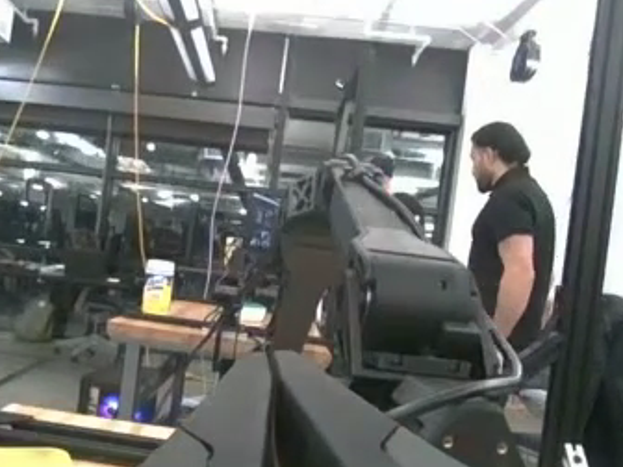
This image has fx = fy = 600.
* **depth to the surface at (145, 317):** 208.4 cm
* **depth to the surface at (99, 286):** 369.8 cm
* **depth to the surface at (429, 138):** 493.6 cm
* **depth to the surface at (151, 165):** 462.7 cm
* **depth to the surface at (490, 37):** 480.2 cm
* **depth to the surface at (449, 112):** 497.1 cm
